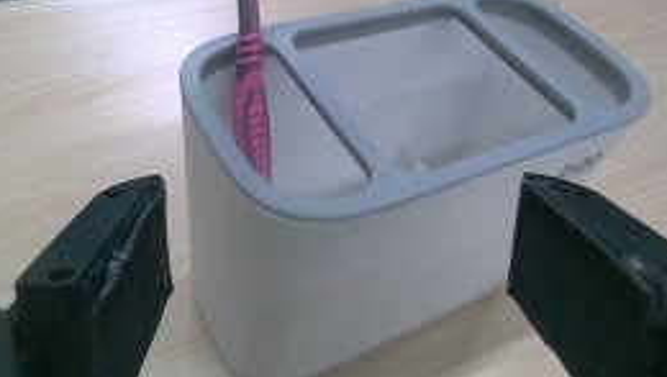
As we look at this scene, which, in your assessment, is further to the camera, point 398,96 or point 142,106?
point 142,106

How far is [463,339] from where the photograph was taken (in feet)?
0.807

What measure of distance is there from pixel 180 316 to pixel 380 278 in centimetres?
9.8

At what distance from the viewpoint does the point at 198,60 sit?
0.520 ft

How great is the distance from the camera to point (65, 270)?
0.067 meters

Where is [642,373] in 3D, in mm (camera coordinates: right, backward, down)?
(38, -73, 23)

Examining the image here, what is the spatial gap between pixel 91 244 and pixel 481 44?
17.1 centimetres

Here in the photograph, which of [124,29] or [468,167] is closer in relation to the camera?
[468,167]

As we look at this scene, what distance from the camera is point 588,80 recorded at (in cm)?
21.2

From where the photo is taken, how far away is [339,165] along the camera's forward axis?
224 millimetres

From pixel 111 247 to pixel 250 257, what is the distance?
7.6 cm

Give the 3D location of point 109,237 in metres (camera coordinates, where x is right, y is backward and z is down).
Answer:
(-0.032, -0.076, 0.007)

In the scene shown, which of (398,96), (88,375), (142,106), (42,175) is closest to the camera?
(88,375)

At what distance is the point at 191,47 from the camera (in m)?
0.351

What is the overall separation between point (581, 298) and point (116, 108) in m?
0.274

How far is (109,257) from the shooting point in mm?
74

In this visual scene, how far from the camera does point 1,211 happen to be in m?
0.242
